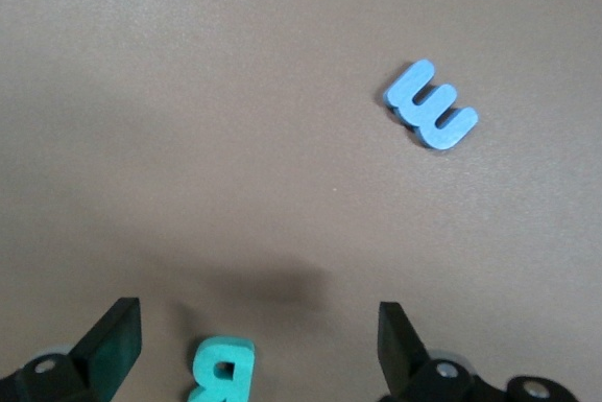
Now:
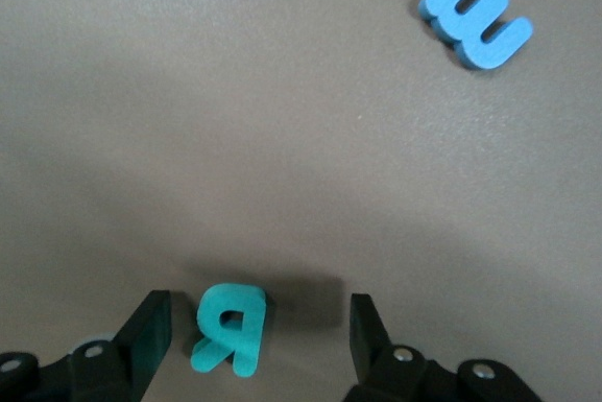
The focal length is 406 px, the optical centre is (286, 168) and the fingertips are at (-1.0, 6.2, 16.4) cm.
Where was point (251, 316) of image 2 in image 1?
[242, 367]
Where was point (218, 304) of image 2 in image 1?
[212, 355]
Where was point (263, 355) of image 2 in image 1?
[252, 401]
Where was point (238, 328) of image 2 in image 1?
[229, 377]
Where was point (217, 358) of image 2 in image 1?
out of view
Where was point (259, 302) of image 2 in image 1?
[248, 354]
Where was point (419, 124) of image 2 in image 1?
[389, 193]
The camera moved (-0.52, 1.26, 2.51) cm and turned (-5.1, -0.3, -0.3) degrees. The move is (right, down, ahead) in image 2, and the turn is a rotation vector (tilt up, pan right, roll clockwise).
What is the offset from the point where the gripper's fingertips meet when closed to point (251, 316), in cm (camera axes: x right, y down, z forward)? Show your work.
In image 1: (242, 367)
Lens distortion: small
Corrected for the turn = (242, 367) rotated by (5.1, 0.3, 0.3) degrees = (245, 324)
Shift in y = 324 - 316 = 8 px, too small to triangulate
Estimated depth ≈ 15.0 cm
Right of the camera = (x - centre x) * depth / focal length = (251 - 286) * 15.0 / 406 = -1.3 cm
Down from the camera = (y - centre y) * depth / focal length = (316 - 168) * 15.0 / 406 = 5.5 cm
Offset = (right, down, depth) - fingertips = (-1.3, 5.5, 15.0) - (-1.0, 6.2, 16.4) = (-0.3, -0.7, -1.4) cm
Is that point where the fingertips would close? yes
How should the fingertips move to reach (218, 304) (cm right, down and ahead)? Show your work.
In image 1: (212, 355)
Lens distortion: small
Corrected for the turn = (212, 355) rotated by (5.1, 0.3, 0.3) degrees = (216, 312)
Shift in y = 312 - 304 = 8 px, too small to triangulate
Estimated depth ≈ 14.9 cm
Right of the camera = (x - centre x) * depth / focal length = (218 - 286) * 14.9 / 406 = -2.5 cm
Down from the camera = (y - centre y) * depth / focal length = (304 - 168) * 14.9 / 406 = 5.0 cm
Offset = (right, down, depth) - fingertips = (-2.5, 5.0, 14.9) - (-1.0, 6.2, 16.4) = (-1.5, -1.2, -1.5) cm
Is that point where the fingertips would close? maybe
